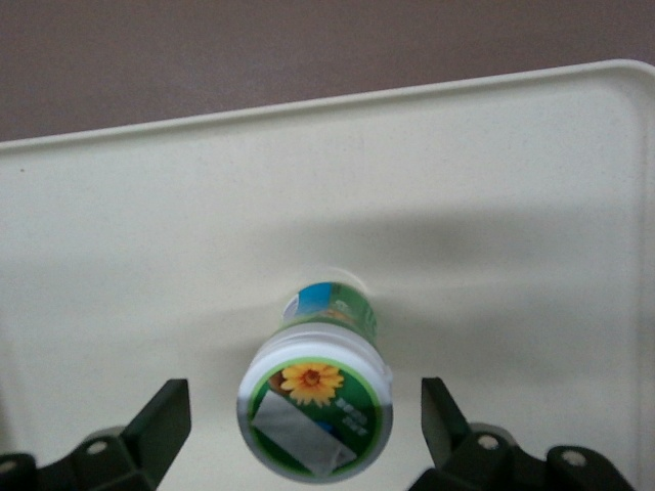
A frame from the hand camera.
Which way is the cream tray at (x=512, y=205) from the fingertips, left or right, and how far? Tell me briefly.
Answer:
102 mm right.
Sideways move to line up with the green gum at (x=315, y=409), please. Tell me briefly.
Answer:
From here, 4 mm right.
Would the cream tray at (x=512, y=205) remain out ahead of the end effector after it moves 130 mm forward?
Answer:
no
How far is the green gum at (x=315, y=409) from where the picture was taken? Tell me briefly.
Answer:
Somewhere near 134 mm.
